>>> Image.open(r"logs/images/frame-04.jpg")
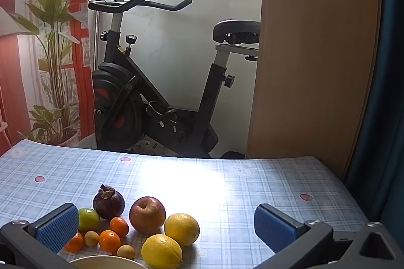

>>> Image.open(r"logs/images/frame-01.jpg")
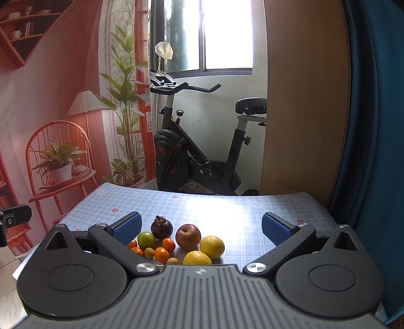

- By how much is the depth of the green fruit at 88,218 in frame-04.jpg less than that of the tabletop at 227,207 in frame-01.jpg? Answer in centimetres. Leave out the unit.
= 16.9
